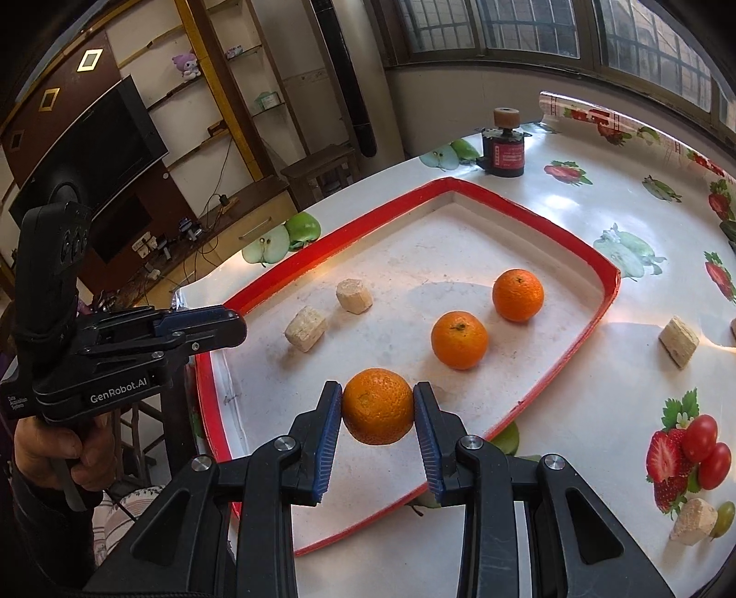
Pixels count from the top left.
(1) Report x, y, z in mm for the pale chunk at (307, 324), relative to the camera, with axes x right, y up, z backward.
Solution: (-48, -6, -197)
